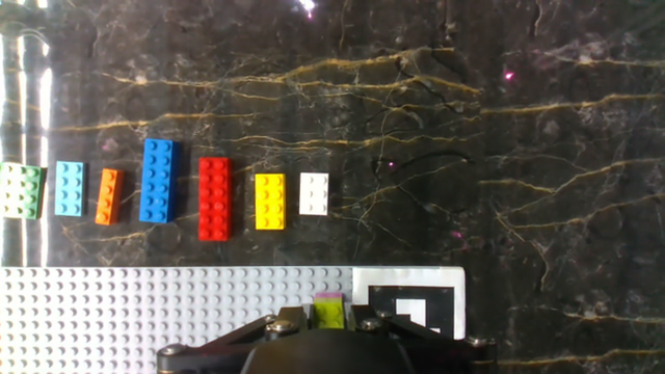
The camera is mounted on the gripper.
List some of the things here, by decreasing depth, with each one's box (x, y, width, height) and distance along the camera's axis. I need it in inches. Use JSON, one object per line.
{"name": "white lego brick", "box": [0, 267, 352, 106], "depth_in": 11.2}
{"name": "light blue lego brick", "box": [55, 161, 30, 55], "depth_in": 11.0}
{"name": "orange lego brick", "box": [96, 168, 29, 57], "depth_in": 10.6}
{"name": "blue lego brick", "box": [139, 138, 41, 85], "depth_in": 10.6}
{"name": "yellow lego brick", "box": [256, 173, 30, 57], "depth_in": 10.6}
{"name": "red lego brick", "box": [198, 158, 35, 83], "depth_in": 10.6}
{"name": "white lego brick", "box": [299, 172, 29, 44], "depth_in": 10.6}

